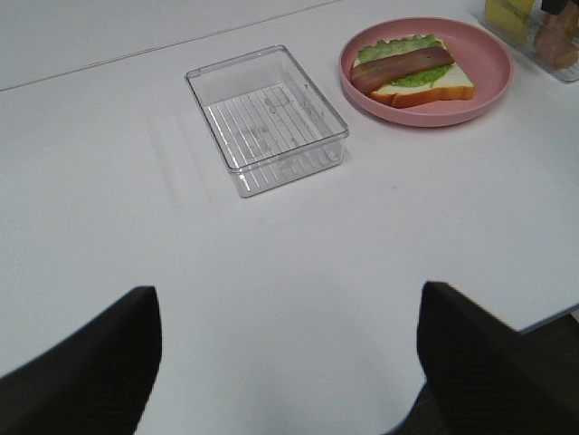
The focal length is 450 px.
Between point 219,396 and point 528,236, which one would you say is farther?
point 528,236

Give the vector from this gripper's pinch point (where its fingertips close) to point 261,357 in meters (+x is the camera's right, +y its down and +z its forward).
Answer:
(-0.021, 0.098, 0.242)

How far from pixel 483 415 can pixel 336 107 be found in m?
0.501

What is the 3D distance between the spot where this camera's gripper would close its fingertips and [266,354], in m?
0.262

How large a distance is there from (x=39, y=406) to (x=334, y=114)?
0.440 m

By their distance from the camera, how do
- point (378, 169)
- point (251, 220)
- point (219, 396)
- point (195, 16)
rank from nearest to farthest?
point (219, 396) < point (251, 220) < point (378, 169) < point (195, 16)

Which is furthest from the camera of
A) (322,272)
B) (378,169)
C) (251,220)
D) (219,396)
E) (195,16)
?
(195,16)

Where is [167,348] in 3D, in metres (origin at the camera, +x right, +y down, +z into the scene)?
(-0.100, 0.125, 0.373)

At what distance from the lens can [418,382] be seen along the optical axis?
34.2 centimetres

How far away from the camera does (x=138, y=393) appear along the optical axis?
10.4 cm

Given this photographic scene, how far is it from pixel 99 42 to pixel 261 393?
600 mm

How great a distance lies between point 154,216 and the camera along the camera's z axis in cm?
46.8

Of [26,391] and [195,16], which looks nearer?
[26,391]

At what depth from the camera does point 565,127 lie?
0.512 meters

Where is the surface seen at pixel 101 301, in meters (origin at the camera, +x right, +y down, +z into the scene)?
(-0.168, 0.094, 0.406)

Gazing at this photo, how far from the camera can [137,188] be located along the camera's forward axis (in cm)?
49.5

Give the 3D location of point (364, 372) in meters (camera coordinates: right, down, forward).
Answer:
(0.059, 0.136, 0.350)

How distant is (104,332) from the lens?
3.58 inches

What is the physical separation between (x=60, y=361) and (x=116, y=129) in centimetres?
52.7

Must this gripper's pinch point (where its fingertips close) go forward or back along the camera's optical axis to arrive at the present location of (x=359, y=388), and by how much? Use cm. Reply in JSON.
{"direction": "forward", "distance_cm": 22.1}

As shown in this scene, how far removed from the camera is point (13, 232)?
466 millimetres

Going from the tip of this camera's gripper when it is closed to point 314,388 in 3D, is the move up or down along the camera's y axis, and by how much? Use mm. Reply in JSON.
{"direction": "down", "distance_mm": 114}

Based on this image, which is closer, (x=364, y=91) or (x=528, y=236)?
(x=528, y=236)

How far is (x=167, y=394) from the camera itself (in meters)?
0.349

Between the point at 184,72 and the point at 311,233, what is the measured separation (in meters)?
0.334

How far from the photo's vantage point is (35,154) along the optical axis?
0.543 metres

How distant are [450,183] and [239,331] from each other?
263mm
